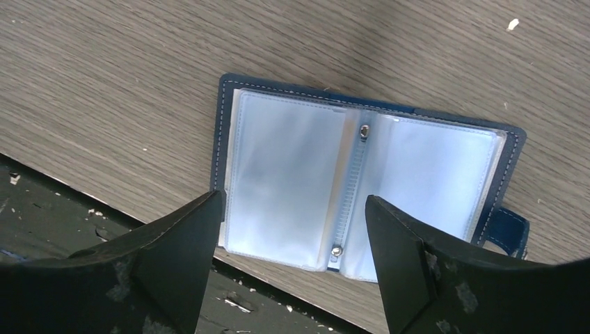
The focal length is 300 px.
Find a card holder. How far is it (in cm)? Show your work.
Location: (314, 151)
Endpoints: (212, 161), (493, 213)
Apparent size = √((493 - 212)² + (213 - 161)²) = 286 px
True size ≈ 15.9 cm
Distance = focal length · true size / apparent size = 300 · 15.9 / 286 = 16.7 cm
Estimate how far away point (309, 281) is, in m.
0.19
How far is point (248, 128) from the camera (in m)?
0.16
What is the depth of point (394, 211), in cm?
11.8
